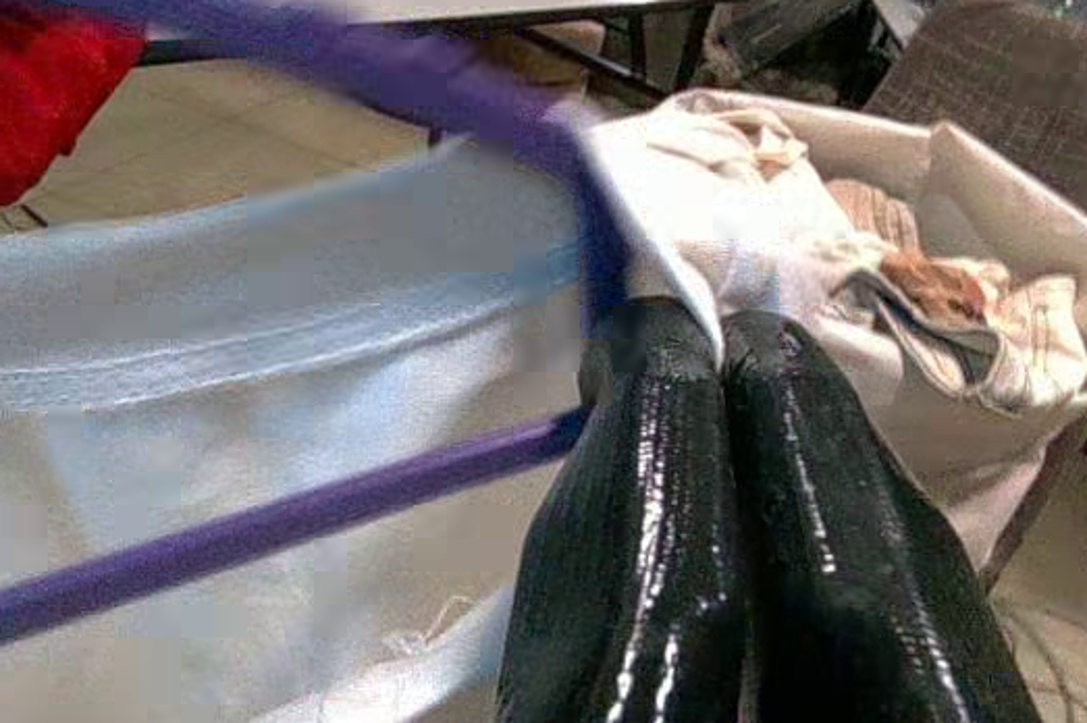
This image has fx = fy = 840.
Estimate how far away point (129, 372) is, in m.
0.129
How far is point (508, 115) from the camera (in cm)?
9.4
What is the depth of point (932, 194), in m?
0.770
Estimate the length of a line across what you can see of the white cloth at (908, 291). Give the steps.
Actual span ≈ 41.0 cm
Edge pixels: (671, 100), (1069, 421)
Apparent span = √((1069 - 671)² + (421 - 100)²) = 511 px
